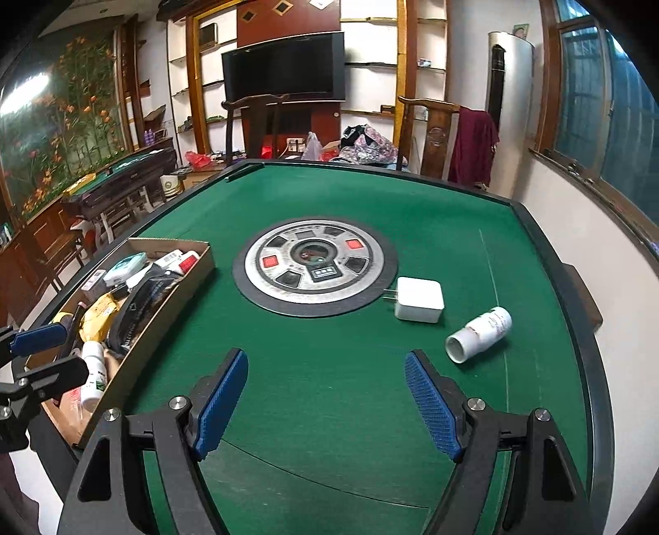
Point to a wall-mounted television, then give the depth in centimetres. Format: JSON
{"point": [283, 68], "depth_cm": 159.7}
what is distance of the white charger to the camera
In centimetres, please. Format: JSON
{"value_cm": 24.8}
